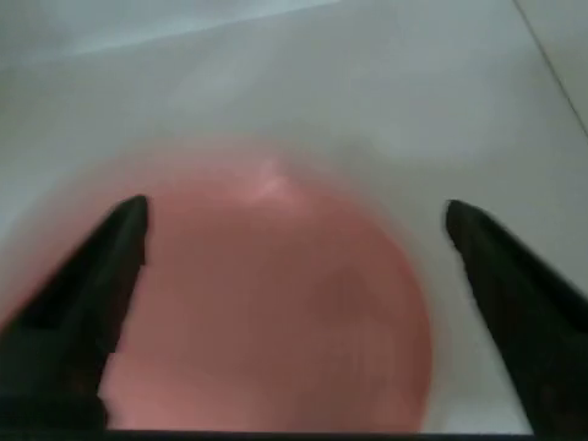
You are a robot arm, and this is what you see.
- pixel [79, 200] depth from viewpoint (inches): 11.9
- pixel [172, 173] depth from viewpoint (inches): 11.9
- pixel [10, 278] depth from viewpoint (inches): 9.9
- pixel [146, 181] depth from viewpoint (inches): 11.8
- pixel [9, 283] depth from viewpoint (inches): 9.8
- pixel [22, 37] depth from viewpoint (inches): 20.7
